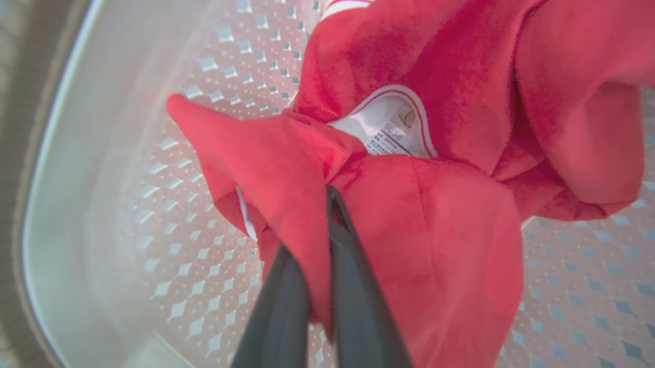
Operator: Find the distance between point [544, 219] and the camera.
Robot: 0.161 meters.
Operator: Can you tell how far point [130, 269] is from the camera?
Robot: 0.112 meters.
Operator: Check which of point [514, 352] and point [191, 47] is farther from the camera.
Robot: Point [514, 352].
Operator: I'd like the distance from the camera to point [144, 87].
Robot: 0.087 meters.
